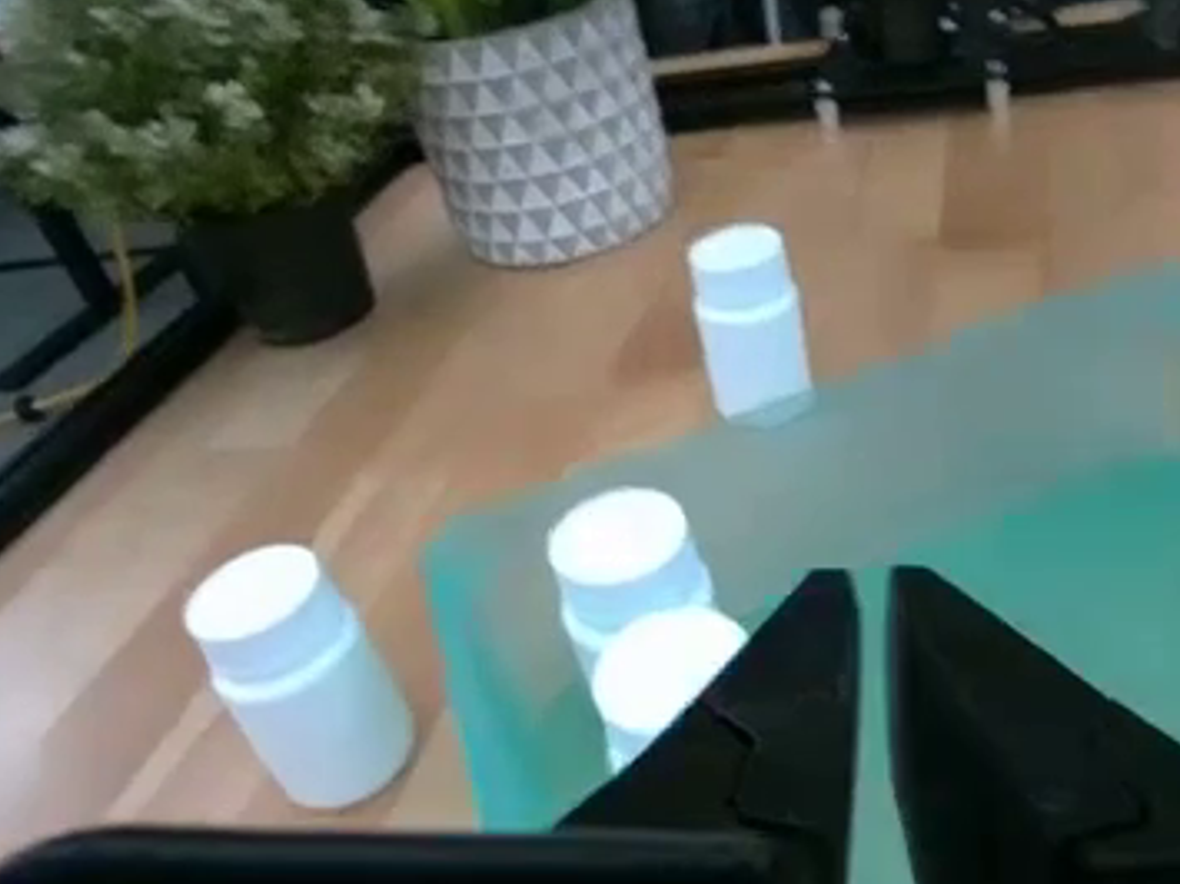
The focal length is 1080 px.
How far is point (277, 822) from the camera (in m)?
0.301
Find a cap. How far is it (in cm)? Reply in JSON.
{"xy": [267, 609], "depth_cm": 27.3}
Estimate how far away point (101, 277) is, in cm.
281.1
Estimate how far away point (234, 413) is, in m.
0.508
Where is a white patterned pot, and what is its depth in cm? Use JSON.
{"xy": [543, 124], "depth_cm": 53.5}
